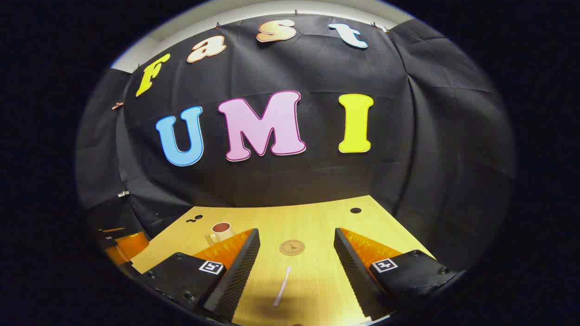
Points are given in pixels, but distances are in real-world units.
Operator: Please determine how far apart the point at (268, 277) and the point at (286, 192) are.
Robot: Roughly 47.9 centimeters.
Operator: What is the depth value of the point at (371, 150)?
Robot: Roughly 65.0 centimeters.
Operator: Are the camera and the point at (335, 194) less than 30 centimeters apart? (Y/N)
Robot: N.
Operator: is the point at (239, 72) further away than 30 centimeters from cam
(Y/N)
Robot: Y.
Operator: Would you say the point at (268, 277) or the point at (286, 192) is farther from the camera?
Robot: The point at (286, 192).
